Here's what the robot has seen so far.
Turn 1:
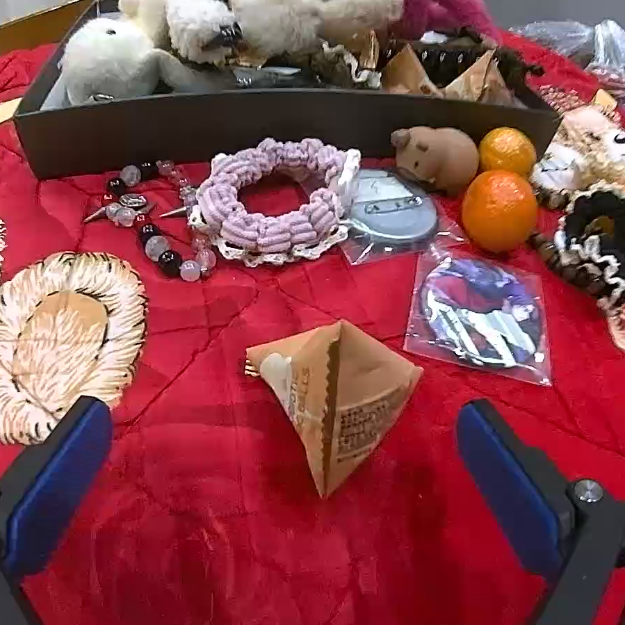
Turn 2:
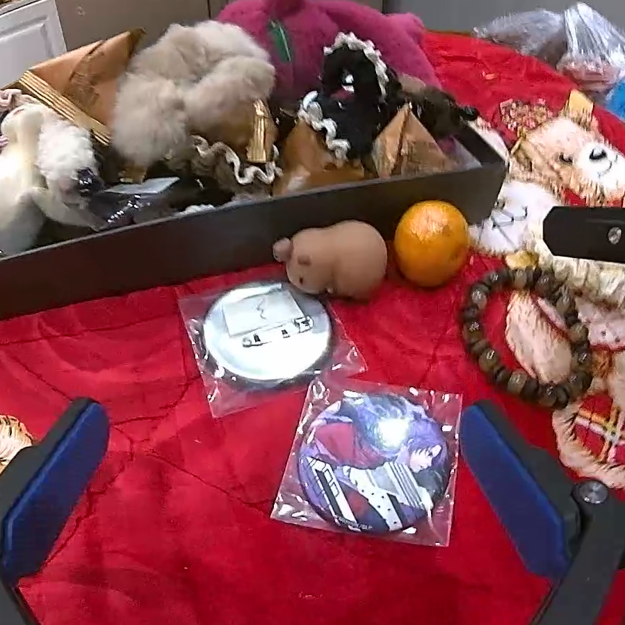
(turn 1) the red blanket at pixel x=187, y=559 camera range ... 9.7cm
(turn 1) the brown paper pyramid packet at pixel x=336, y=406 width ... 3.4cm
